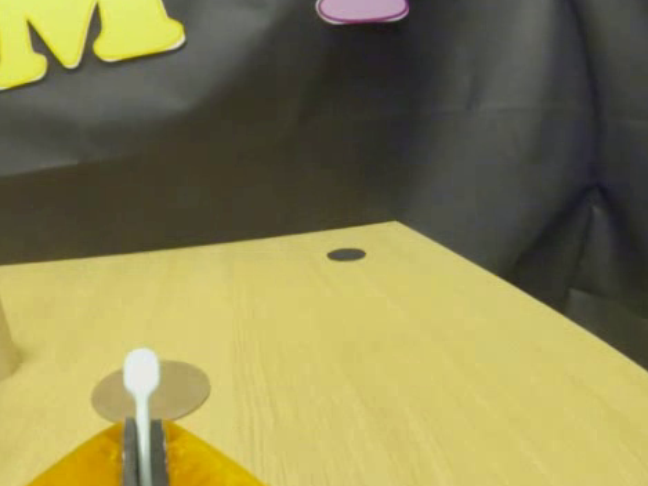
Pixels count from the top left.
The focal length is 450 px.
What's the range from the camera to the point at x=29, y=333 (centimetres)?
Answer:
37.7 cm
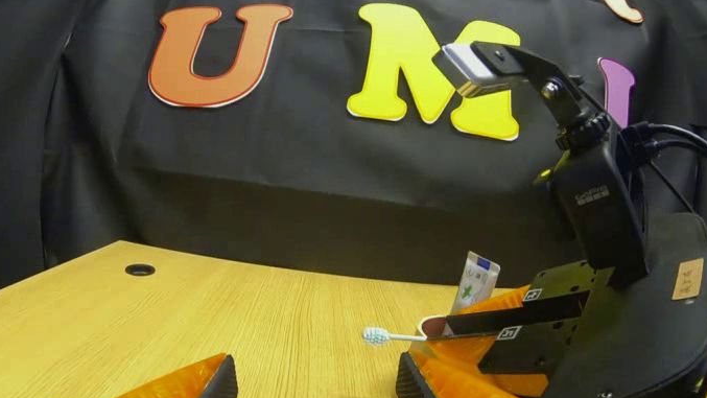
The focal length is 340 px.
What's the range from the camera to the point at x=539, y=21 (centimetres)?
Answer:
60.9 cm
